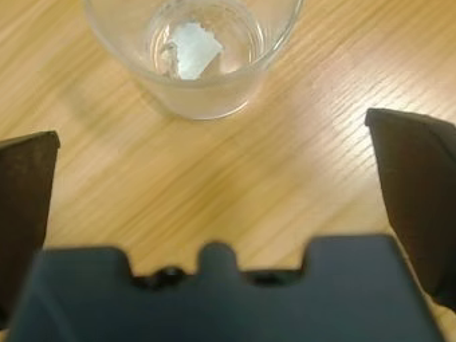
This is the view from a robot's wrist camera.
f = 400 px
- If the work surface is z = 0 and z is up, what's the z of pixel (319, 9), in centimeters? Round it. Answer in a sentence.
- It's 0cm up.
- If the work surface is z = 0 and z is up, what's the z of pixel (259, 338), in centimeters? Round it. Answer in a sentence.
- It's 16cm up.
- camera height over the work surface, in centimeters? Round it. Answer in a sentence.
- The camera is at 21cm.
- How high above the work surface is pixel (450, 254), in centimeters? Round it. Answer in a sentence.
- Its height is 12cm.
